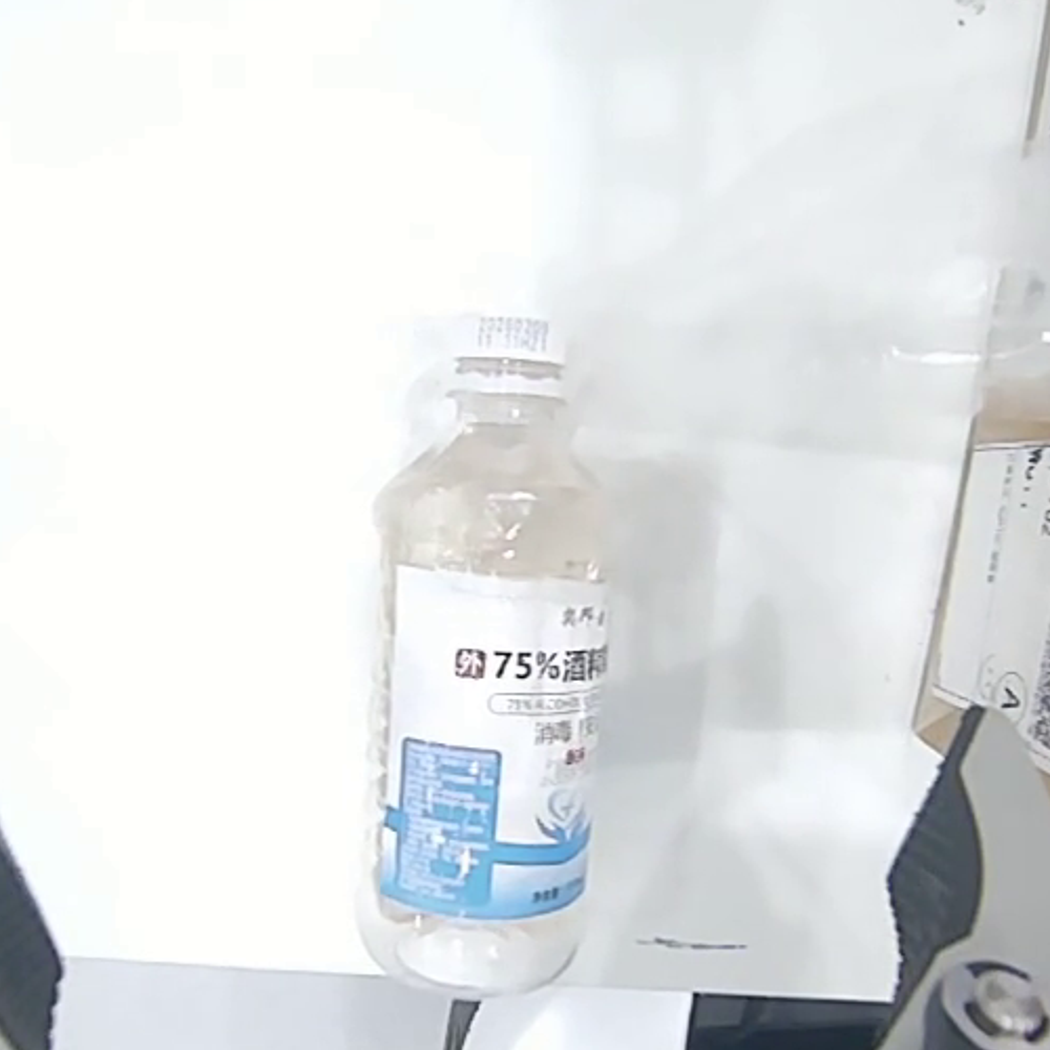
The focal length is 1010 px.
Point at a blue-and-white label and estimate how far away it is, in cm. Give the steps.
Position in the image: (494, 670)
Endpoints: (483, 917), (504, 580)
Span in the image = sqrt((504 - 483)**2 + (917 - 580)**2) = 338 px
Actual span ~ 8.7 cm
Distance = focal length * actual span / span in the image = 1010 * 8.7 / 338 = 26.0 cm
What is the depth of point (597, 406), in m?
0.29
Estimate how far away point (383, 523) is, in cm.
28.8
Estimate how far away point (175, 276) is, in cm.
28.6
